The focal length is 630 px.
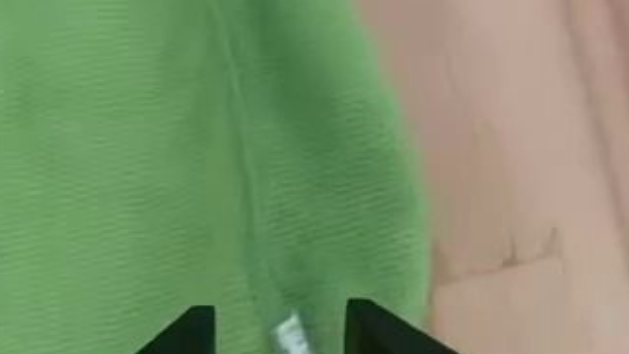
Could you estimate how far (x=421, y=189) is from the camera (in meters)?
0.181

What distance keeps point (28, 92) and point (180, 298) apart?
2.87 inches

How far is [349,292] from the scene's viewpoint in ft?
0.569

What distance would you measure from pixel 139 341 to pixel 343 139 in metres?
0.079

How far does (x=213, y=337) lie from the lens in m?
0.093

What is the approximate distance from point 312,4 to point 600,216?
0.331 ft

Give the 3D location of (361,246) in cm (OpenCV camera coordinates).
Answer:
(1.2, 1.9, 17.5)

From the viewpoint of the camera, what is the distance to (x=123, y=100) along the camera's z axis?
17.6 cm

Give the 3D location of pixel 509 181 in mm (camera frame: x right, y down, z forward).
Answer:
(54, 2, 188)

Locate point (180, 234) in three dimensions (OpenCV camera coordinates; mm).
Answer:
(-38, 16, 172)

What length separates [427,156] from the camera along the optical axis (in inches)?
7.30

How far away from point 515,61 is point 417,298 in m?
0.074

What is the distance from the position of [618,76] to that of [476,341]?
0.087 metres

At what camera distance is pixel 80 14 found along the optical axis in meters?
0.178

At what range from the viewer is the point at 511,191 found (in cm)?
18.7

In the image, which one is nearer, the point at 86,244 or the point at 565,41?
the point at 86,244

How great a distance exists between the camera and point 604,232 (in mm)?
189

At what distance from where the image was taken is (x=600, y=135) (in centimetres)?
19.3

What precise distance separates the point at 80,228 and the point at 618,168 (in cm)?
15.3
